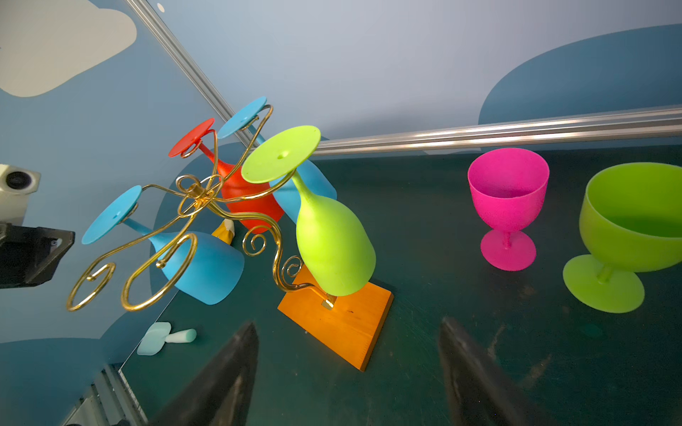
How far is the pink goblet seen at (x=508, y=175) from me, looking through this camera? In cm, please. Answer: 33.6
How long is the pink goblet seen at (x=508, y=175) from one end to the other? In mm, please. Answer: 182
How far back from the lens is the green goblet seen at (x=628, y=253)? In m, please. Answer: 0.224
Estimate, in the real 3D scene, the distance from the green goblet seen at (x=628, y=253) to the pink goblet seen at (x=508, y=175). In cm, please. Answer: 14.1
